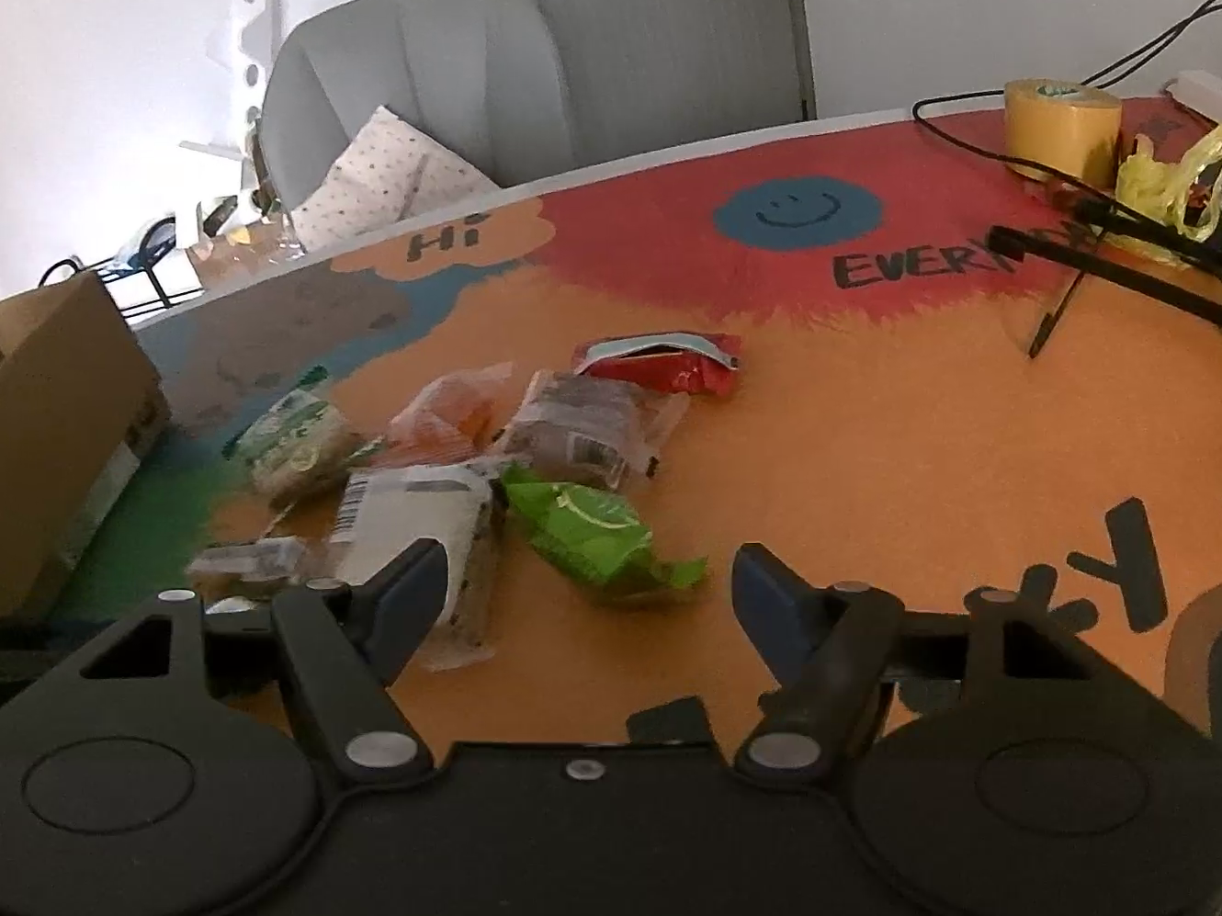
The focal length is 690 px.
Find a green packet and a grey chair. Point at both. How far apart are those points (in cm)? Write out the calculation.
Green packet: pixel (585, 527), depth ≈ 18.4 cm
Grey chair: pixel (420, 86), depth ≈ 95.0 cm
Offset in the image plane ≈ 55.4 cm
Depth offset = 95.0 − 18.4 = 76.6 cm
Distance = √(offset in the image plane² + depth offset²) = √(55.4² + 76.6²) = 94.5 cm
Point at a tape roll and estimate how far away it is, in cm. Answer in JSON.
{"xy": [1063, 128], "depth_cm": 30.0}
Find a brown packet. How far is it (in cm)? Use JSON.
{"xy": [585, 426], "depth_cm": 22.5}
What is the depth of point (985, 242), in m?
0.297
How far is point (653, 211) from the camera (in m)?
0.395
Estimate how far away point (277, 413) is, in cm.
27.9
